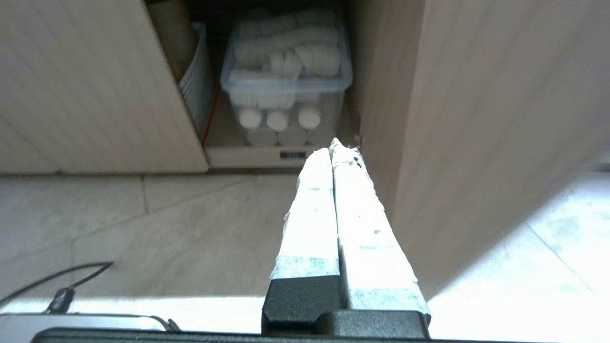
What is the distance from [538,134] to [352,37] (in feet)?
2.098

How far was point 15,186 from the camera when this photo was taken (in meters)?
0.877

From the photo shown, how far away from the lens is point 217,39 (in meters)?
1.049

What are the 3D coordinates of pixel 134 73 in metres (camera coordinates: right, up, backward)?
(-0.335, 0.194, -0.592)

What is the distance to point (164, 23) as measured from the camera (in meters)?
0.736

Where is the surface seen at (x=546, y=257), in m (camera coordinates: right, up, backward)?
(0.597, -0.209, -0.752)

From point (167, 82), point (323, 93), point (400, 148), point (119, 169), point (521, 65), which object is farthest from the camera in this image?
point (119, 169)

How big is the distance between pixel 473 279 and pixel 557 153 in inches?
23.92

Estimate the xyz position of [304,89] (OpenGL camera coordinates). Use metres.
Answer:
(-0.004, 0.183, -0.677)

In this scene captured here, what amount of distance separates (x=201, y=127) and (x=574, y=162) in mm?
850

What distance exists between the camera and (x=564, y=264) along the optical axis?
74.0 cm

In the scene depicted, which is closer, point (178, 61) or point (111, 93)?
point (111, 93)

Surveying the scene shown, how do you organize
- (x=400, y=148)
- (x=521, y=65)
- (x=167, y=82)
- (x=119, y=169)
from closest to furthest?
1. (x=521, y=65)
2. (x=400, y=148)
3. (x=167, y=82)
4. (x=119, y=169)

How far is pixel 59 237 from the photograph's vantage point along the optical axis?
78.4 cm

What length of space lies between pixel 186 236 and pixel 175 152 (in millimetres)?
218

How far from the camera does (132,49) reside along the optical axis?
0.553m

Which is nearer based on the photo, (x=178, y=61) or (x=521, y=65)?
(x=521, y=65)

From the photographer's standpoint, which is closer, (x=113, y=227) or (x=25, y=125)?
(x=25, y=125)

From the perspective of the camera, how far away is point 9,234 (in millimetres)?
786

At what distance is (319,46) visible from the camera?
790 millimetres

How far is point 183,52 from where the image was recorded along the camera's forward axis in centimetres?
80.8

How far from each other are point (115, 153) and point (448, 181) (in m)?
0.786

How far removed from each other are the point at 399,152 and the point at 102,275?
0.735 meters
